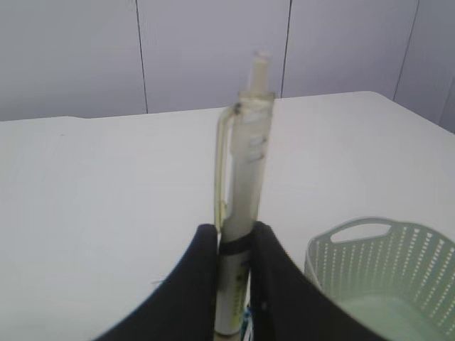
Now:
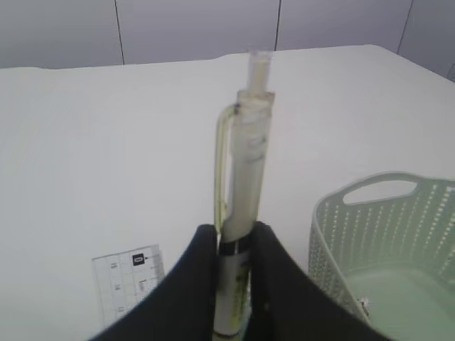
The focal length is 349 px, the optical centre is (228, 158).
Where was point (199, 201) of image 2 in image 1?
hidden
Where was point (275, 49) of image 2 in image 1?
[281, 95]
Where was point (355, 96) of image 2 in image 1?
[352, 141]
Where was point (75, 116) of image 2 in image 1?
[110, 161]
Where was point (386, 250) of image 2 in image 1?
[369, 280]
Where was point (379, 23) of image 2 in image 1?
[376, 71]
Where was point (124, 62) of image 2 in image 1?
[147, 111]
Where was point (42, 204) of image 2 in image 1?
[88, 238]
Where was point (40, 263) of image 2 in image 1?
[90, 288]
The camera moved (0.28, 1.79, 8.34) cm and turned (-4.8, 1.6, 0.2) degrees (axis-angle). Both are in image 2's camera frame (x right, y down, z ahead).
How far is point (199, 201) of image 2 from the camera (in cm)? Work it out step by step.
Match in image 1: hidden, so can't triangulate
Depth by eye: about 38.5 cm
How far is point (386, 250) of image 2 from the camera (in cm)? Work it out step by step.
Match in image 1: (369, 280)
Lens distortion: small
Without the rotation = (369, 280) rotated by (4.8, -1.6, -0.2) degrees = (355, 246)
Parallax in x = 355 - 386 = -31 px
Pixels from centre = 355 - 228 = 127 px
Depth = (focal length * move right - pixels from centre * move ahead) / parallax = (349 * 0.28 - 127 * 8.34) / (-31) = (97.72 - 1059.18) / (-31) = -961.46 / (-31) = 31.0 cm
